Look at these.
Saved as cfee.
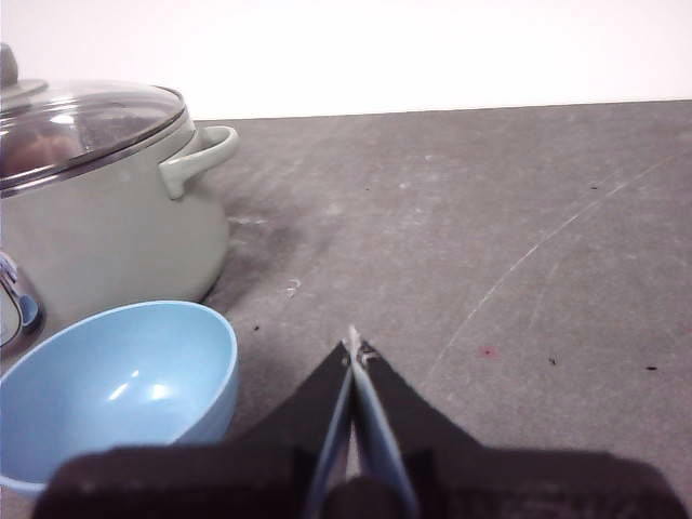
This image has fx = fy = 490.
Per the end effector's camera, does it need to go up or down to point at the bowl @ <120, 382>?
Down.
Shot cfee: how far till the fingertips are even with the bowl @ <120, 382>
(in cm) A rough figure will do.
Roughly 12cm.
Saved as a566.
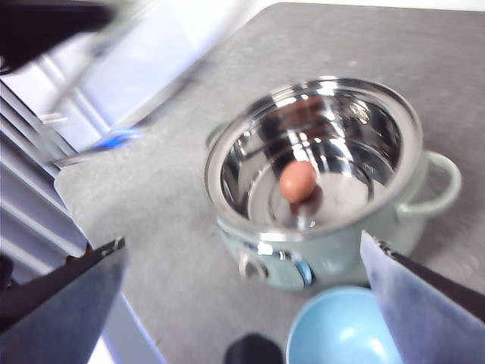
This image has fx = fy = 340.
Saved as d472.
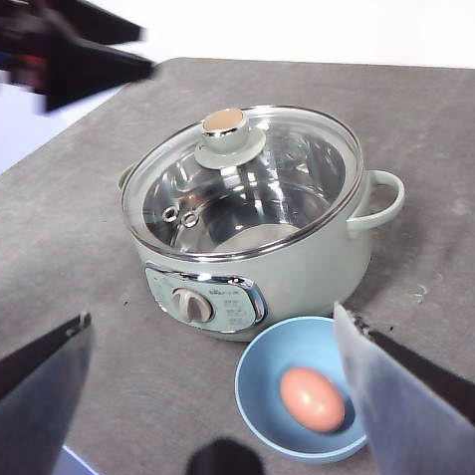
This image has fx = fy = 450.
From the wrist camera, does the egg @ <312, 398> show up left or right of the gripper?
Right.
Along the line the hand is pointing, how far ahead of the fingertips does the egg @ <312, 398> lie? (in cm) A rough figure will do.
Roughly 17cm.
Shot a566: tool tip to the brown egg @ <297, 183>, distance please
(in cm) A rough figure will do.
Roughly 28cm.
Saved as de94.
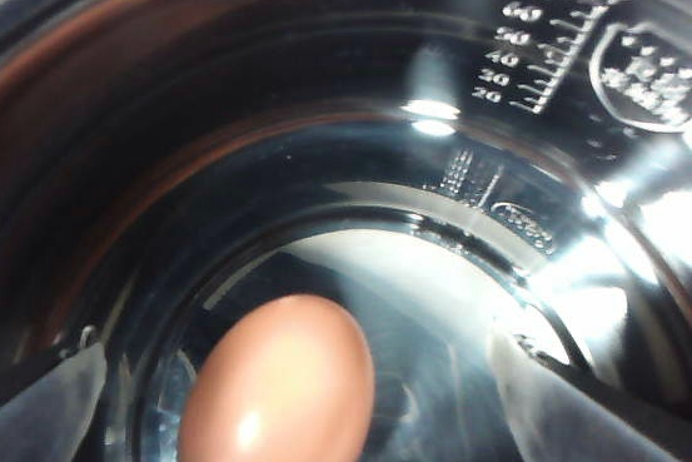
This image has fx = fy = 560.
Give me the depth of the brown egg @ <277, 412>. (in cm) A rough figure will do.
Roughly 12cm.
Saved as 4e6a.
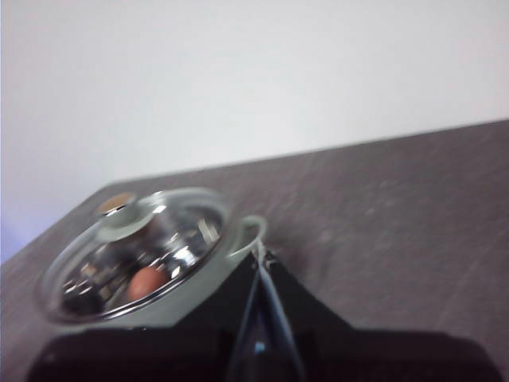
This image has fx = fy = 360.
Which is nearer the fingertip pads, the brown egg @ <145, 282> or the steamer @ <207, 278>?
The steamer.
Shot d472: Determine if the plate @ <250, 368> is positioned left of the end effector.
No.
